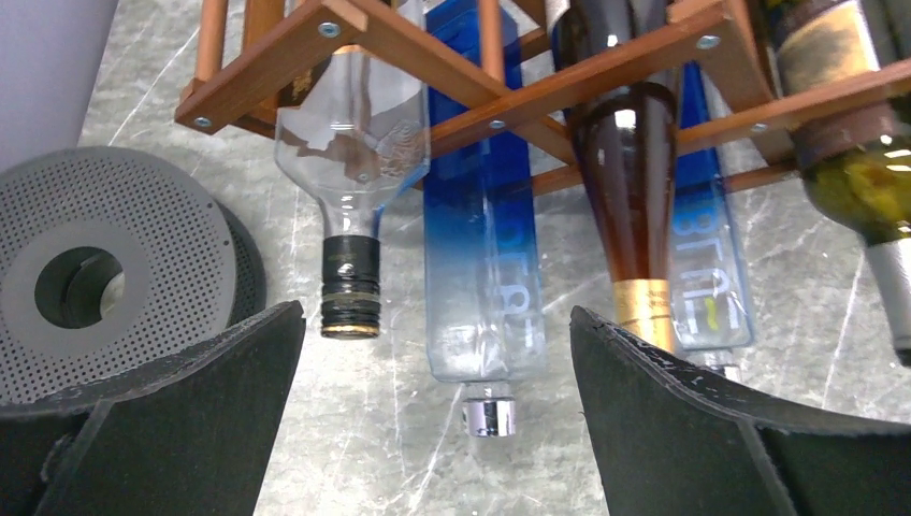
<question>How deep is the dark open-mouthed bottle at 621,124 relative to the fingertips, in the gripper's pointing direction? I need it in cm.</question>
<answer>It's 13.9 centimetres.</answer>
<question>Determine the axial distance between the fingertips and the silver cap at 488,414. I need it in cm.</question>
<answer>About 2.6 centimetres.</answer>
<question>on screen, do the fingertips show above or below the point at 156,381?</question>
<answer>In the photo, the fingertips are above the point at 156,381.</answer>
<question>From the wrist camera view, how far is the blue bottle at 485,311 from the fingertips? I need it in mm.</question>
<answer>135 millimetres, roughly.</answer>
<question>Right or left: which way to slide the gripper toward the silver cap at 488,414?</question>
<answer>I'd say right.</answer>
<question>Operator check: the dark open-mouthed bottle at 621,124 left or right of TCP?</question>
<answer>The dark open-mouthed bottle at 621,124? right.</answer>
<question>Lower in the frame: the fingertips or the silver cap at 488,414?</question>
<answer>In the frame, the silver cap at 488,414 appears lower than the fingertips.</answer>
